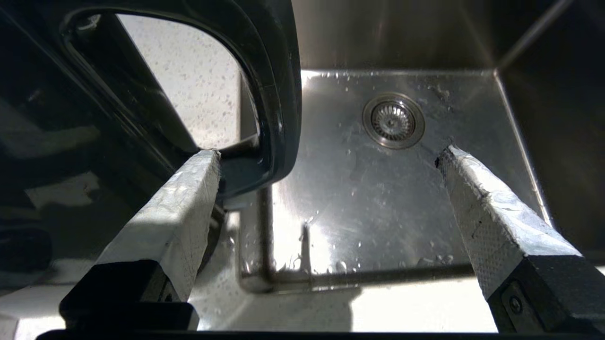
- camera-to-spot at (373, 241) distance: 0.503 m
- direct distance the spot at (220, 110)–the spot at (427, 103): 0.428 m
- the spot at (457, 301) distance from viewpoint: 0.254 m
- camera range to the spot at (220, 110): 0.317 m
